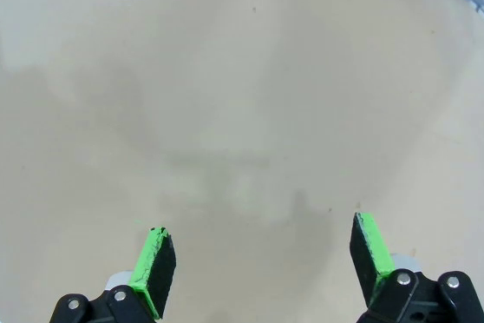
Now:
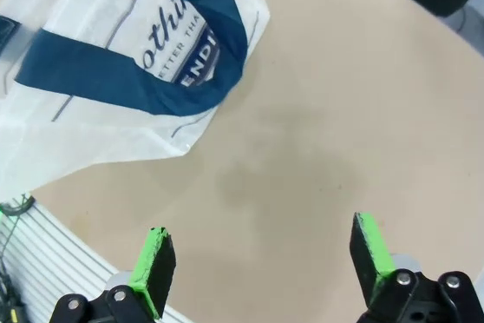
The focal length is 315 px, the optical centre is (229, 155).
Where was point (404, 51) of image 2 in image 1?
[428, 19]
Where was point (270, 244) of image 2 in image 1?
[247, 301]
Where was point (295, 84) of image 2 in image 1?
[289, 41]
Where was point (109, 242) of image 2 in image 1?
out of view
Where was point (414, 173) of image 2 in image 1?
[454, 180]
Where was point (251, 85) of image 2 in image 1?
[220, 37]
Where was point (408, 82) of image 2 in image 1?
[438, 56]
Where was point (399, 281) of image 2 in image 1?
on the gripper
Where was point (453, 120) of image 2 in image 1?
out of view
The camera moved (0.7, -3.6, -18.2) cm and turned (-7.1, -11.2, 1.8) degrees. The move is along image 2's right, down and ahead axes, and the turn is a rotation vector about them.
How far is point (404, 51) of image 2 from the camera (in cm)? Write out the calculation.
Same point in image 1: (428, 19)
Lens distortion: too large to triangulate
Depth by eye: about 38.6 cm
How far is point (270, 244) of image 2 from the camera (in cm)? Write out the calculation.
Same point in image 1: (247, 301)
Lens distortion: too large to triangulate
Depth by eye: about 42.1 cm
